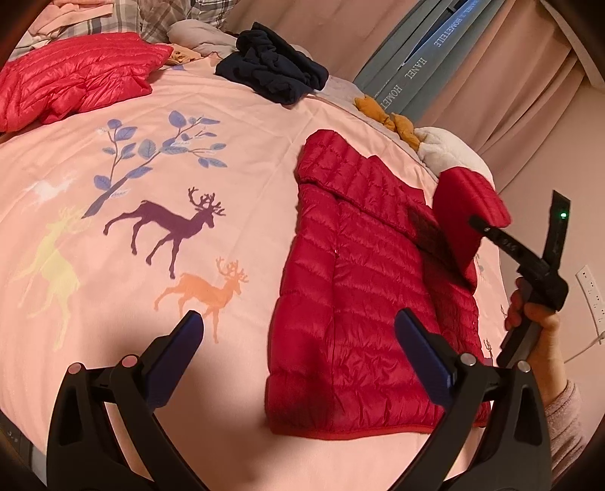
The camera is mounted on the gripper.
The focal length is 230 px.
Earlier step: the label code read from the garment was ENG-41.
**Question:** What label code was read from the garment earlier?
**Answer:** ENG-41

**Question:** What is the Euclidean distance between the pink bedspread at (151,113) and the raised sleeve at (469,204)? A rough figure will do. Reply in plain English.
**Answer:** The direct distance between the pink bedspread at (151,113) and the raised sleeve at (469,204) works out to 52 cm.

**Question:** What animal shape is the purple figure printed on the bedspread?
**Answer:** A deer with antlers

**Question:** depth from camera for the spot at pixel (192,324)
A rough figure will do. Reply in plain English.
**Answer:** The spot at pixel (192,324) is at a depth of 10 cm.

**Question:** Work out which of the dark navy garment at (272,71) and the pink bedspread at (151,113) is closer to the camera. Reply in plain English.
**Answer:** Between the dark navy garment at (272,71) and the pink bedspread at (151,113), the lens is nearest to the pink bedspread.

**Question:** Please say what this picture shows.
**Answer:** A red quilted garment lies on a patterned pink bed while a hand-held black gripper on the right lifts part of it.

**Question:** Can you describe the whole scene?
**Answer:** A bed with a pink cover printed with colourful deer and a blue leafy branch has a red quilted garment laid out on it. Another red puffy item and a dark garment lie towards the back, with curtains behind the bed. A hand on the right holds a black gripper that is lifting part of the garment, and two more dark gripper jaws reach in from the bottom.

